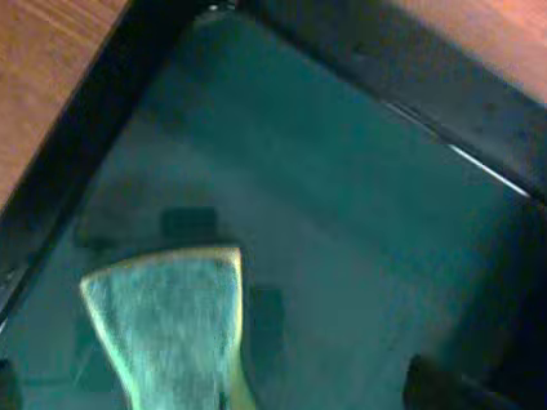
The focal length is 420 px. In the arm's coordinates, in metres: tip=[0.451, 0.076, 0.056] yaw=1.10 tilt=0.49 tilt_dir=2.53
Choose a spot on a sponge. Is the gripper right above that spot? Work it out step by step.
Sponge: at (169, 337)
Going straight down, the gripper lands at: (203, 343)
Error right in the image ≈ -0.010 m
Error up in the image ≈ 0.003 m
Image right, in the arm's axes = (cos(yaw), sin(yaw)) = (cos(1.10), sin(1.10)) = (0.454, 0.891)
Image up, in the arm's axes = (-sin(yaw), cos(yaw)) = (-0.891, 0.454)
Move = error right · image right + error up · image up = -0.010 · (0.454, 0.891) + 0.003 · (-0.891, 0.454) = (-0.007, -0.008) m
Goal = tip + move = (0.451, 0.076) + (-0.007, -0.008) = (0.444, 0.068) m
Distance to move = √((-0.007)² + (-0.008)²) = 0.011 m
Lined up (within 0.02 m)? 0.011 < 0.02, so yes
